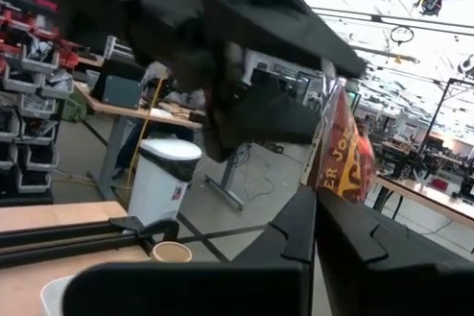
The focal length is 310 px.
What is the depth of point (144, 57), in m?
0.197
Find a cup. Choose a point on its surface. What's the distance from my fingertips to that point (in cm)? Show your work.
Where the fingertips would meet: at (312, 198), depth ≈ 10.9 cm
Cup: at (169, 253), depth ≈ 46.6 cm
Forward = object depth - fingertip depth = 46.6 - 10.9 = 35.7 cm
Right of the fingertips ≈ -18.2 cm
Down from the fingertips ≈ 14.4 cm
Straight-line distance = √(forward² + right² + down²) = √(35.7² + (-18.2)² + 14.4²) = 42.6 cm
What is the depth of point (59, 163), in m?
2.604
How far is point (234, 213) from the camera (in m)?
2.978
